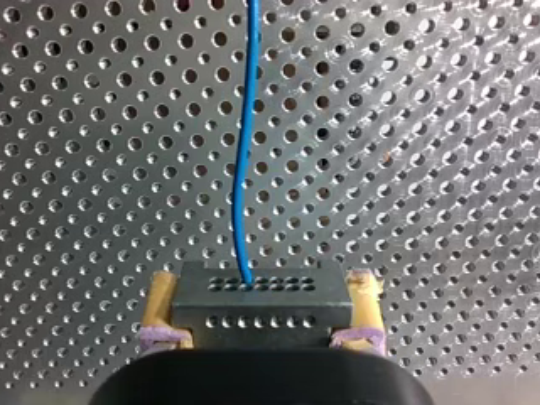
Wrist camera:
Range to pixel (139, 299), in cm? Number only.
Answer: 36.7
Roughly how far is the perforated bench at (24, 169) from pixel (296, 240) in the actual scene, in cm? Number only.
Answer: 18.5
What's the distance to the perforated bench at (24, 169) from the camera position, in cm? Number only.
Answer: 32.9
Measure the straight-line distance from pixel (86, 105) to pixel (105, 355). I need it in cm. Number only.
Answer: 19.0
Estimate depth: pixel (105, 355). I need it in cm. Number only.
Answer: 38.4
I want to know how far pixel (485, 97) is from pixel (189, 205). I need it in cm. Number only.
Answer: 19.6
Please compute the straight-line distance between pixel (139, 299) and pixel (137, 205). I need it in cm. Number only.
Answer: 7.5
